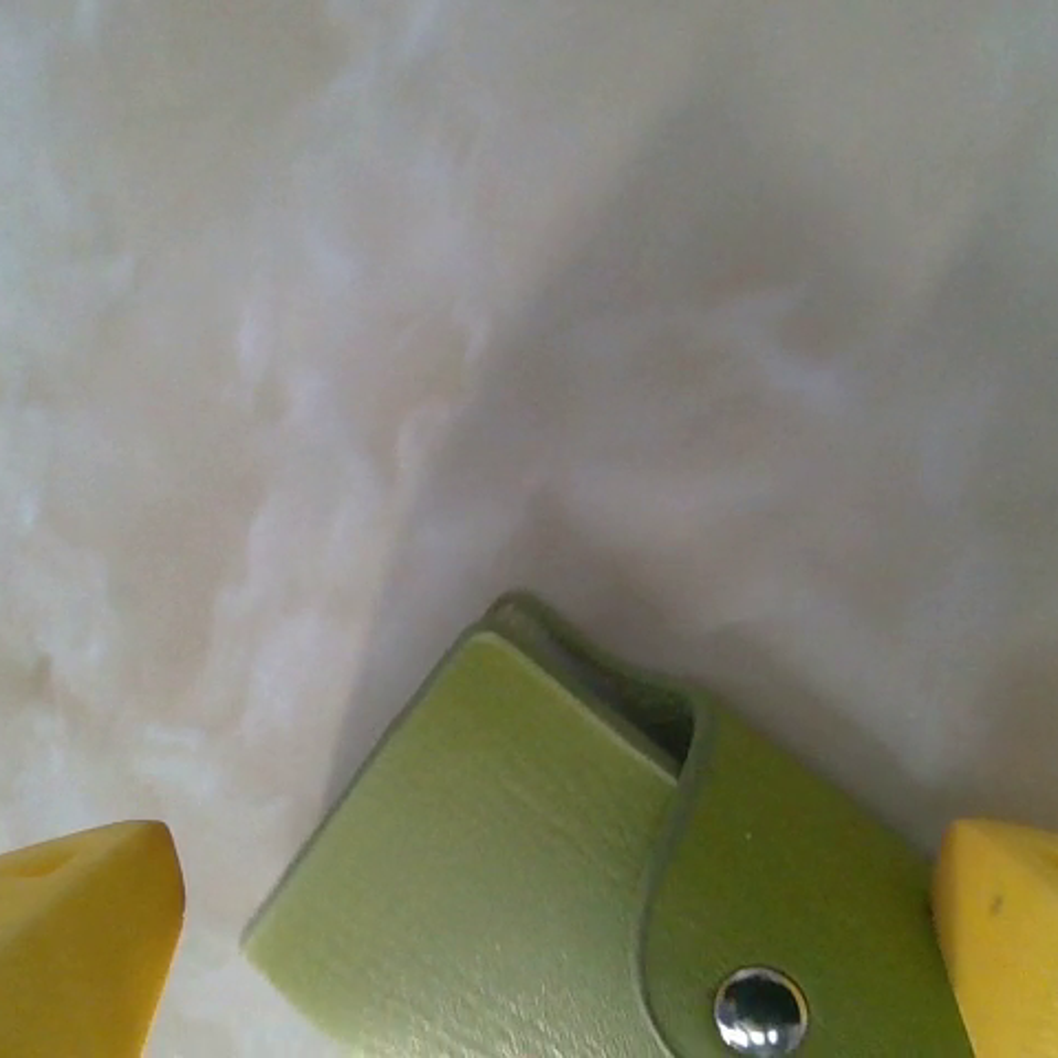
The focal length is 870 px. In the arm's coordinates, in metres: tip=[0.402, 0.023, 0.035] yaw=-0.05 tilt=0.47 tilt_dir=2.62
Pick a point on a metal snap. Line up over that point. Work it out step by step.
Metal snap: pixel (759, 1012)
Going straight down, the gripper lands at: (582, 834)
Gap right in the picture ≈ 0.022 m
Gap up in the picture ≈ -0.013 m
Picture right, in the arm's axes = (cos(yaw), sin(yaw)) = (cos(-0.05), sin(-0.05)) = (0.999, -0.050)
Picture up, in the arm's axes = (-sin(yaw), cos(yaw)) = (0.050, 0.999)
Move = gap right * picture right + gap up * picture up = 0.022 * (0.999, -0.050) + (-0.013) * (0.050, 0.999) = (0.021, -0.014) m
Goal = tip + move = (0.402, 0.023) + (0.021, -0.014) = (0.423, 0.009) m
Distance to move = sqrt(0.021^2 + (-0.014)^2) = 0.025 m
Already lined up (within 0.02 m)? 0.025 >= 0.02, so no
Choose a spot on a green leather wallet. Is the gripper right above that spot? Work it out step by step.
Green leather wallet: pixel (510, 904)
Going straight down, the gripper lands at: (582, 834)
Gap right in the picture ≈ -0.008 m
Gap up in the picture ≈ -0.010 m
Picture right, in the arm's axes = (cos(yaw), sin(yaw)) = (cos(-0.05), sin(-0.05)) = (0.999, -0.050)
Picture up, in the arm's axes = (-sin(yaw), cos(yaw)) = (0.050, 0.999)
Move = gap right * picture right + gap up * picture up = -0.008 * (0.999, -0.050) + (-0.010) * (0.050, 0.999) = (-0.008, -0.010) m
Goal = tip + move = (0.402, 0.023) + (-0.008, -0.010) = (0.394, 0.013) m
Distance to move = sqrt((-0.008)^2 + (-0.010)^2) = 0.013 m
Lined up (within 0.02 m)? 0.013 < 0.02, so yes
